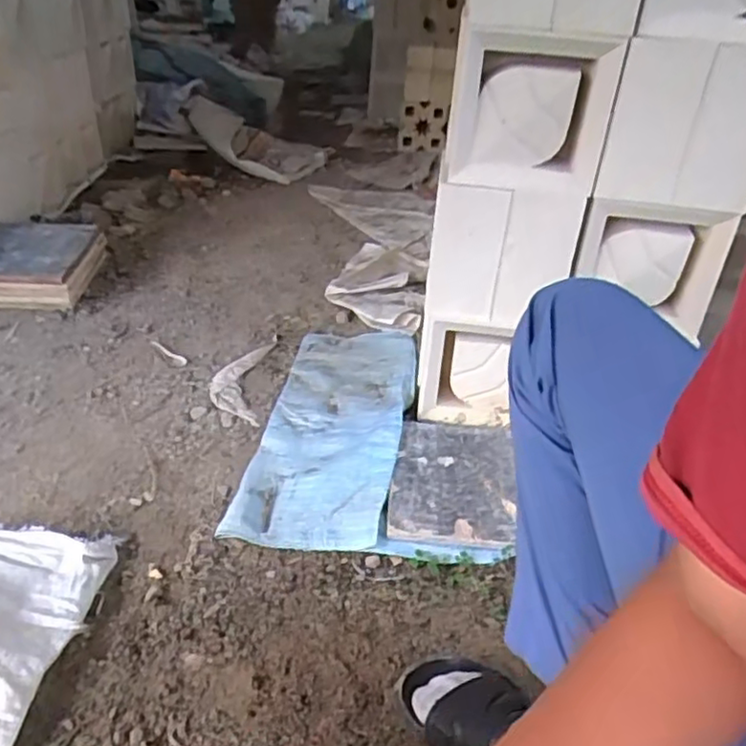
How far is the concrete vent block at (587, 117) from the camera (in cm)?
97.7
